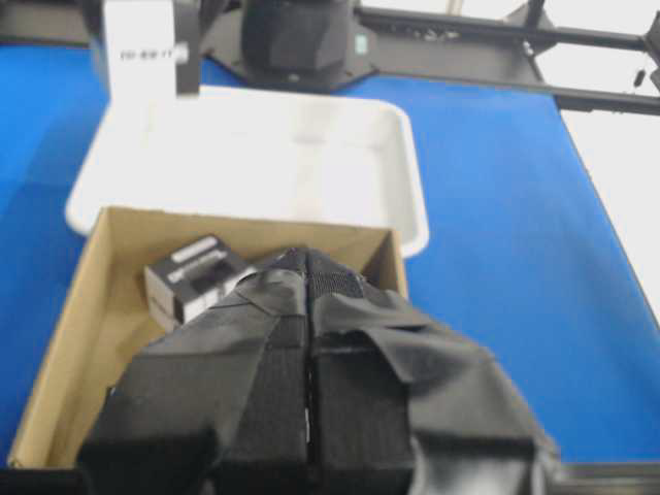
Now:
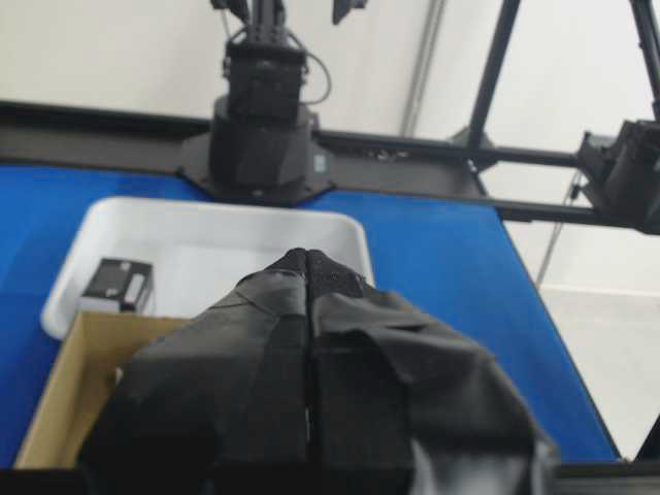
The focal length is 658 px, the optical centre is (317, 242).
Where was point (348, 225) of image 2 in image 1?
[391, 116]
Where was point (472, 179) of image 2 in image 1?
[528, 63]
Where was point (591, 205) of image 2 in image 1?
[657, 93]
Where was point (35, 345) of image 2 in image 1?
[61, 240]
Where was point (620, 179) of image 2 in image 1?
out of view
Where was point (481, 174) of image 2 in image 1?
[537, 58]
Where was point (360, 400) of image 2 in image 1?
on the gripper
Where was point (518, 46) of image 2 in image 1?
out of view
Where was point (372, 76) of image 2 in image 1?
out of view
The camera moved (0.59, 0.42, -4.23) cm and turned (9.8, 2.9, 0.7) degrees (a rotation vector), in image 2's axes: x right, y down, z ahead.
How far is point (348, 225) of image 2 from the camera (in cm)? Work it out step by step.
Same point in image 1: (391, 116)
Lens distortion: small
Corrected for the turn = (391, 116) rotated by (-9.8, -2.9, -0.7) degrees = (356, 230)
Shift in x = 356 − 348 = 8 px, too small to triangulate
Depth by eye ≈ 67.5 cm
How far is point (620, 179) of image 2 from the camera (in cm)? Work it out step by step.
Same point in image 1: out of view, so can't triangulate
Depth by eye ≈ 80.9 cm
